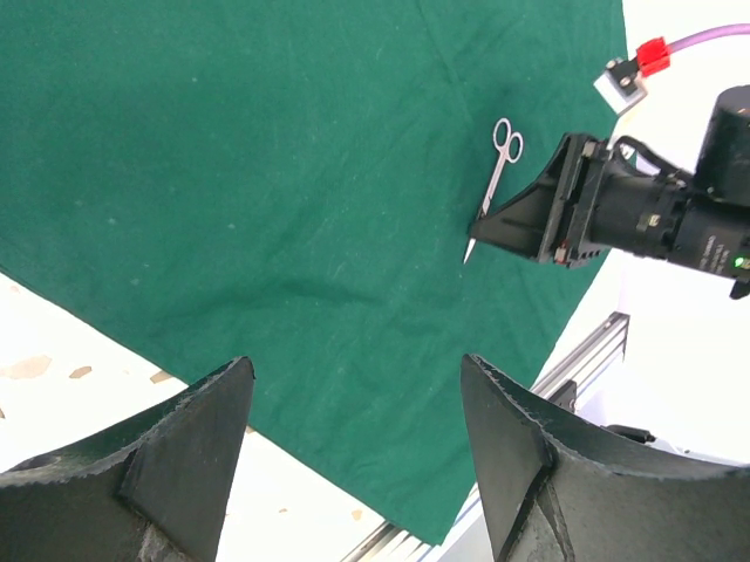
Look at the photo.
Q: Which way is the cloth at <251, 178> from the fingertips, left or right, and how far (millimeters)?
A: It comes to 66 mm left.
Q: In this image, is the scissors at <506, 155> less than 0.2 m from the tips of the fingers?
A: no
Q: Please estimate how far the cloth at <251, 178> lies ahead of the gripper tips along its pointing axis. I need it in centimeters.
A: 14.1 cm ahead.
